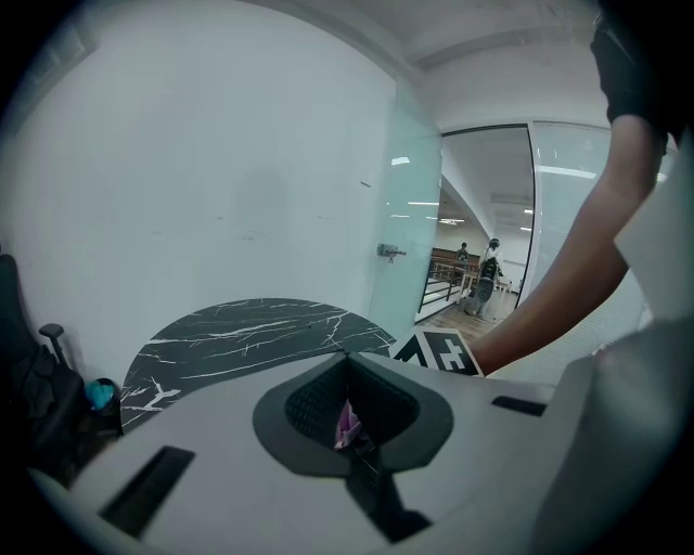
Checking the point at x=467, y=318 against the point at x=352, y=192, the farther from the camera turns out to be the point at x=467, y=318.
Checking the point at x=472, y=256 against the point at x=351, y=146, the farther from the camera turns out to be the point at x=472, y=256.
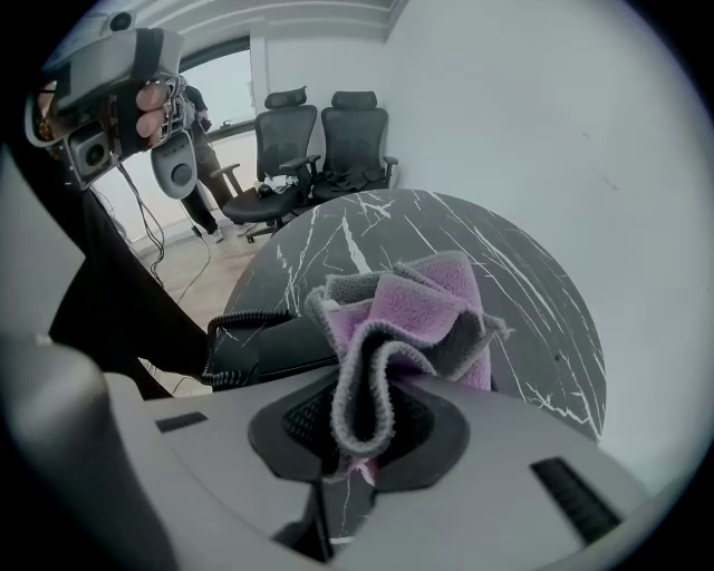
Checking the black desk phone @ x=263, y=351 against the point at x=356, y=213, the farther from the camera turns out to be the point at x=356, y=213.
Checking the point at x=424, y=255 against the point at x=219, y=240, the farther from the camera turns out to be the point at x=219, y=240.
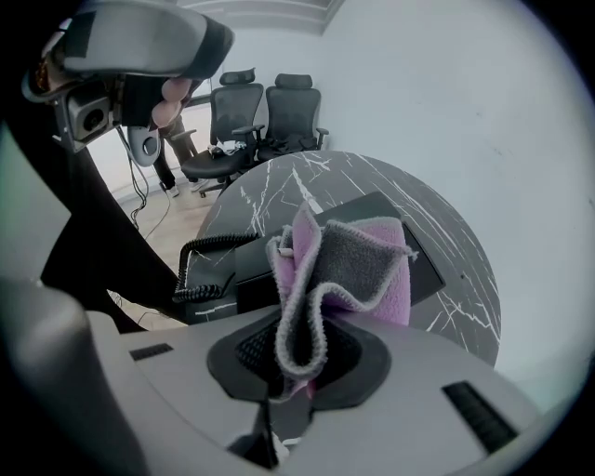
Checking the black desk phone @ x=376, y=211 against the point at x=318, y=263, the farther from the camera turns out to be the black desk phone @ x=376, y=211.
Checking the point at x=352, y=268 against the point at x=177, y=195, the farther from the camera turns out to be the point at x=177, y=195.
